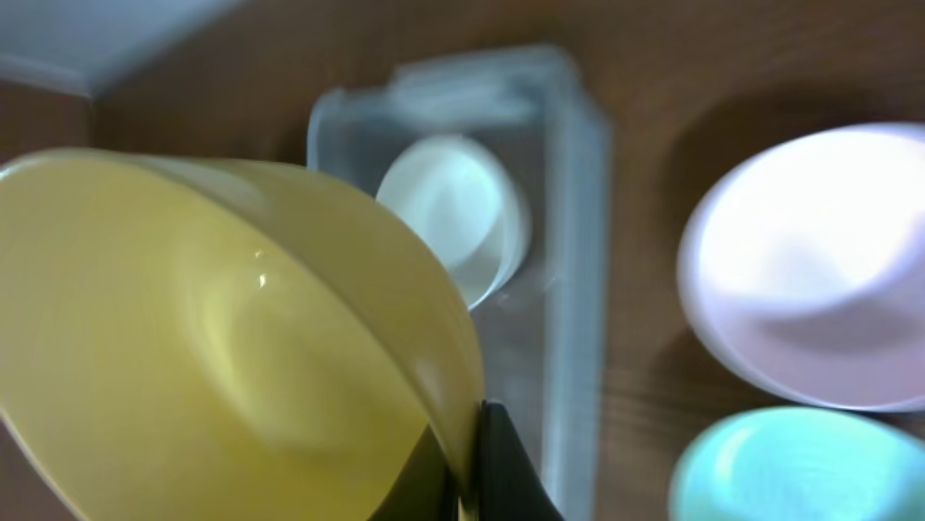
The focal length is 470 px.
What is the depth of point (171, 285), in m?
0.127
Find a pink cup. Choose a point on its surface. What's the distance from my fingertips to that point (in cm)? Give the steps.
Where the fingertips would meet: at (457, 431), depth ≈ 9.5 cm
Pink cup: at (801, 261), depth ≈ 24.7 cm
Forward = object depth - fingertip depth = 24.7 - 9.5 = 15.2 cm
Right of the fingertips ≈ 18.2 cm
Down from the fingertips ≈ -3.3 cm
Distance = √(forward² + right² + down²) = √(15.2² + 18.2² + (-3.3)²) = 23.9 cm
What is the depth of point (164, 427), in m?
0.132
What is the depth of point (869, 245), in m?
0.230
